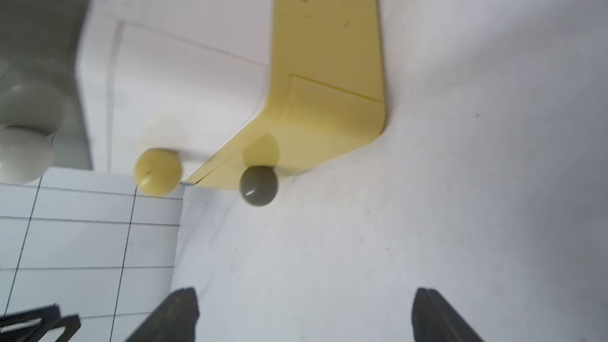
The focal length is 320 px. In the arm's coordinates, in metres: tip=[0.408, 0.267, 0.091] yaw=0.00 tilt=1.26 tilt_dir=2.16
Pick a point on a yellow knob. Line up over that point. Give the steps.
Yellow knob: pixel (159, 167)
Going straight down, the gripper lands at: (455, 304)
Error right in the picture ≈ -0.105 m
Error up in the picture ≈ 0.065 m
Picture right, in the arm's axes = (cos(yaw), sin(yaw)) = (cos(0.00), sin(0.00)) = (1.000, 0.000)
Picture up, in the arm's axes = (-sin(yaw), cos(yaw)) = (0.000, 1.000)
Move = error right × picture right + error up × picture up = -0.105 × (1.000, 0.000) + 0.065 × (0.000, 1.000) = (-0.105, 0.065) m
New position = tip + move = (0.408, 0.267) + (-0.105, 0.065) = (0.303, 0.332) m
Length of the move = √((-0.105)² + 0.065²) = 0.123 m
Already lined up (within 0.02 m)? 0.123 ≥ 0.02, so no
